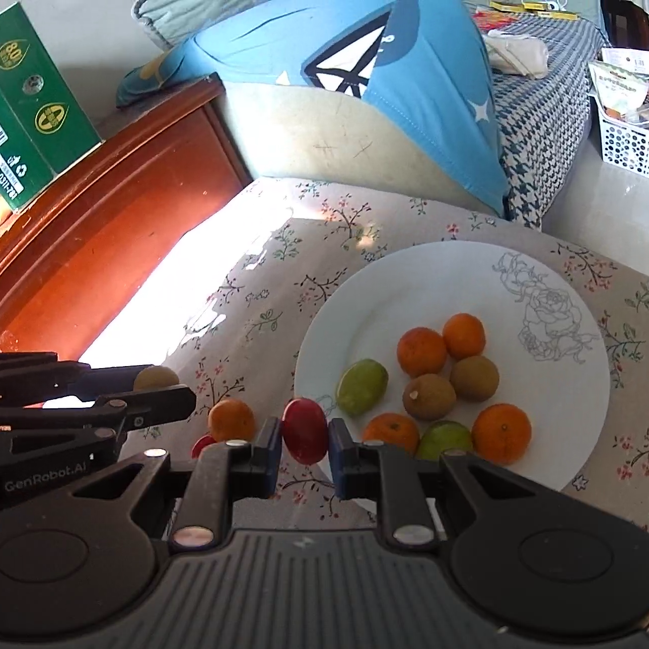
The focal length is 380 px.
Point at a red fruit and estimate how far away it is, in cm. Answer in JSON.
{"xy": [304, 437], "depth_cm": 13.7}
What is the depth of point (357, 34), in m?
0.224
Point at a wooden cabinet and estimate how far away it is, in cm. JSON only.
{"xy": [107, 227], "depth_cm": 36.4}
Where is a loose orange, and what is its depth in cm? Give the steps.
Position in the image: (231, 421)
Endpoints: (207, 420), (255, 419)
Apparent size = √((255 - 207)² + (420 - 419)²) = 48 px
Real size ≈ 3.3 cm
Distance from the camera = focal length × real size / apparent size = 380 × 3.3 / 48 = 26.1 cm
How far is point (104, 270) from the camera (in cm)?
38.2
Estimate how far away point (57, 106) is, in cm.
24.8
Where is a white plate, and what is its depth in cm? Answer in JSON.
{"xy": [560, 413], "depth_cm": 17.6}
